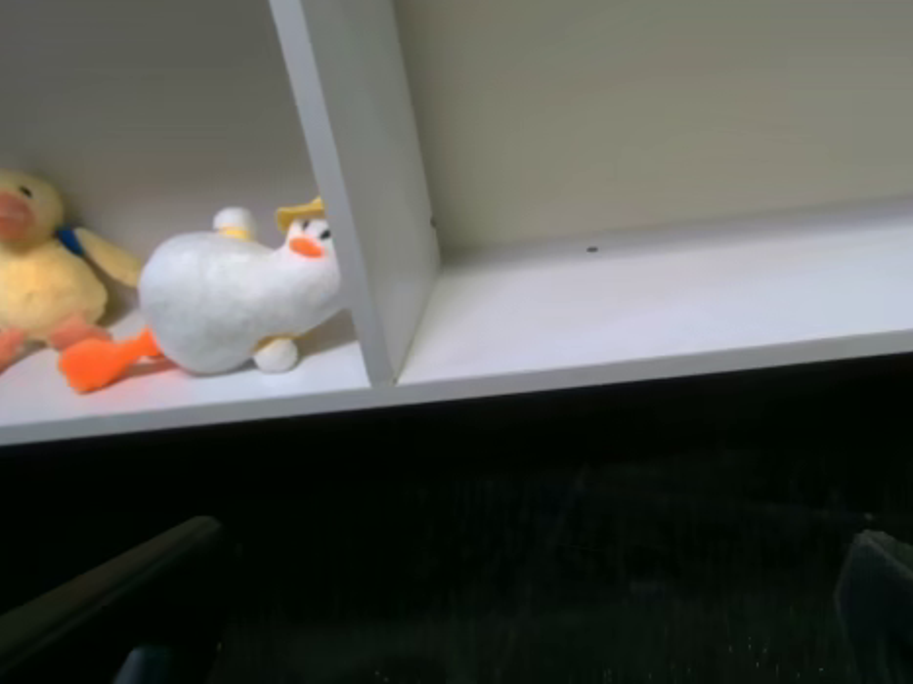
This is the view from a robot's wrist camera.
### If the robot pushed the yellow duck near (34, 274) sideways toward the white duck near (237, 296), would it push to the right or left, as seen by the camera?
right

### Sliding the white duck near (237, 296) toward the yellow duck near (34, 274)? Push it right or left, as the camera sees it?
left

